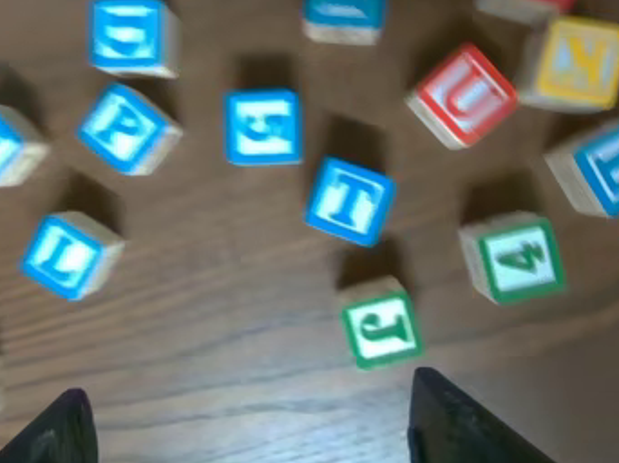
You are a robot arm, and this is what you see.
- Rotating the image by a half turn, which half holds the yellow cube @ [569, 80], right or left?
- Left.
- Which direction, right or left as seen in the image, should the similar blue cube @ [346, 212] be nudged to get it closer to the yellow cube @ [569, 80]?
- Right.
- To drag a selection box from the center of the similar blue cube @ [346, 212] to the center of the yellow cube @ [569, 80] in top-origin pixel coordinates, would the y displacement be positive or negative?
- Negative.
